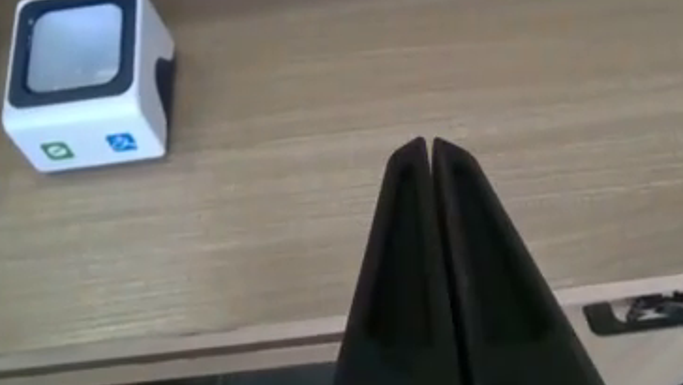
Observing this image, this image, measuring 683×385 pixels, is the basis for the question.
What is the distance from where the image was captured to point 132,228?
1.339 feet

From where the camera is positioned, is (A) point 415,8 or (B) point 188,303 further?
(A) point 415,8

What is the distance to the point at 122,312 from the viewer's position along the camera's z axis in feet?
1.25

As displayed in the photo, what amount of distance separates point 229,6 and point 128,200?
0.18 meters

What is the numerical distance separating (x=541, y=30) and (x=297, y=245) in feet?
0.81

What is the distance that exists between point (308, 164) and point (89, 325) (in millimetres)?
170

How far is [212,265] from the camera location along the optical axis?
15.37 inches

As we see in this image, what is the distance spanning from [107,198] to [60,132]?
0.05 m

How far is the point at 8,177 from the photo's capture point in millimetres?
437

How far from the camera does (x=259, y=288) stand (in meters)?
0.38

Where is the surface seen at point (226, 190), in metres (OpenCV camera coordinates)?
(-0.077, -0.002, 0.415)

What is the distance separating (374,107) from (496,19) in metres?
0.12

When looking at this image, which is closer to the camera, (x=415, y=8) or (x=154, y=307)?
(x=154, y=307)

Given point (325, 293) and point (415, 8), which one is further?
point (415, 8)

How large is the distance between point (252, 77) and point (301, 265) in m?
0.15

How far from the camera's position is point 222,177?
42.0 centimetres

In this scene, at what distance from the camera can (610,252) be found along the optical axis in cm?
37.2

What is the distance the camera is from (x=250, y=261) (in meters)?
0.39

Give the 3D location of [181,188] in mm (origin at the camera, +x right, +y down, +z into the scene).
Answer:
(-108, -3, 419)

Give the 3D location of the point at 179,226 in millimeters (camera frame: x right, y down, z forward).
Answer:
(-106, 22, 405)

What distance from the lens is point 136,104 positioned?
0.39 meters
